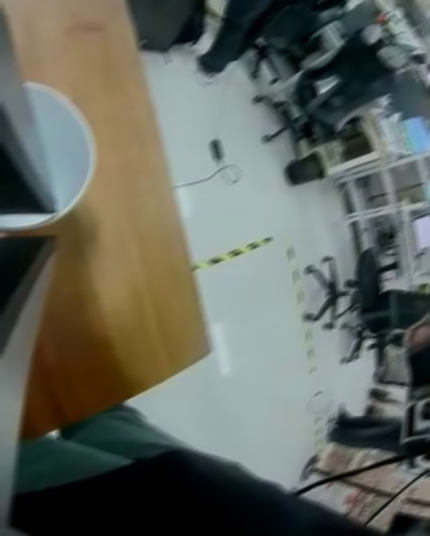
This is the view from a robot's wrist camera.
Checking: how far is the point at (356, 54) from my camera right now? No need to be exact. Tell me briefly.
About 41in.
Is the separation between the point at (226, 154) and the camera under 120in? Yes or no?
yes
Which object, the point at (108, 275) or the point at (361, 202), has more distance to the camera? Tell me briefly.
That's the point at (361, 202).
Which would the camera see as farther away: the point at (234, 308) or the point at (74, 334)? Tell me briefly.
The point at (234, 308) is further away.
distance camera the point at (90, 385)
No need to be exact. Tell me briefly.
About 7in from the camera.
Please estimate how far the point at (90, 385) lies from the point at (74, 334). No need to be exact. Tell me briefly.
That's roughly 2in.
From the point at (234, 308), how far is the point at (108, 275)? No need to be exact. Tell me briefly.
Close to 50in.
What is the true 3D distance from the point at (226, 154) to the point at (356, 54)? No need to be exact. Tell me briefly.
My estimate is 45in.
